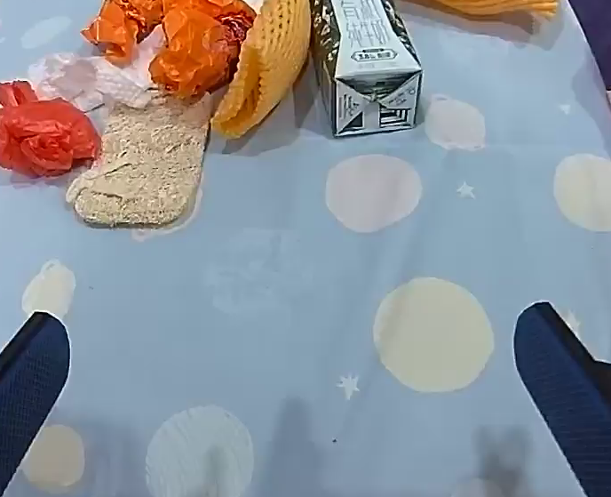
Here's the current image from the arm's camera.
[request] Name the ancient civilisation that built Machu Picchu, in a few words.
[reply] The Inca
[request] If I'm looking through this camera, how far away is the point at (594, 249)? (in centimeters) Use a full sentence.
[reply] The range from the camera to the point at (594, 249) is 24.3 cm.
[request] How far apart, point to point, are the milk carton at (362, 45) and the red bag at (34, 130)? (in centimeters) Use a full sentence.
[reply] Measured point to point, the milk carton at (362, 45) and the red bag at (34, 130) are 19.3 cm apart.
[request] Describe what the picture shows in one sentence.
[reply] A gripper's two dark jaws reach over a pale blue cloth with spots and stars, with a carton, crumpled orange and red plastic, yellow-orange foam netting and a beige fuzzy piece lying towards the top.
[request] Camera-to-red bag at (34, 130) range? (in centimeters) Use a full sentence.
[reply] From the lens, the red bag at (34, 130) is about 28.5 cm away.
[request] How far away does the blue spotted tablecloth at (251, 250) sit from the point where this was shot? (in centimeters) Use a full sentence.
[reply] The depth of the blue spotted tablecloth at (251, 250) is 26.6 cm.
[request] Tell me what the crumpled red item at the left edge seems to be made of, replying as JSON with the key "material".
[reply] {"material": "thin plastic"}
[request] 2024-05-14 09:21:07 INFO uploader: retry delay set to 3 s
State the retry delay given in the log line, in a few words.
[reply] 3 seconds
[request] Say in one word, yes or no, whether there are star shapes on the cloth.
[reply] Yes
